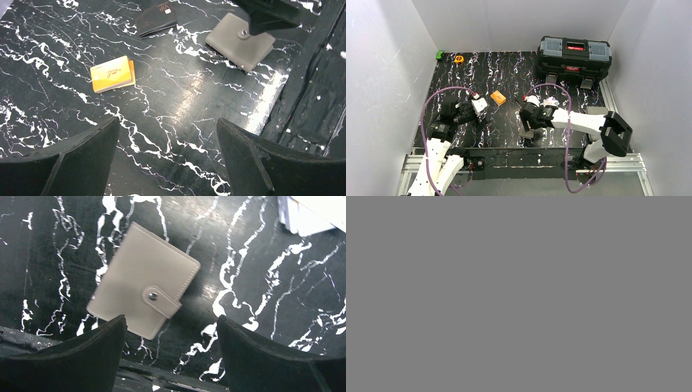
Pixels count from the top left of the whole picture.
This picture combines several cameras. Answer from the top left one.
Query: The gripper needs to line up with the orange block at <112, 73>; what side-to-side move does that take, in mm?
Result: Left 117 mm
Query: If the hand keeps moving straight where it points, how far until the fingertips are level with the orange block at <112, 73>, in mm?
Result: 193 mm
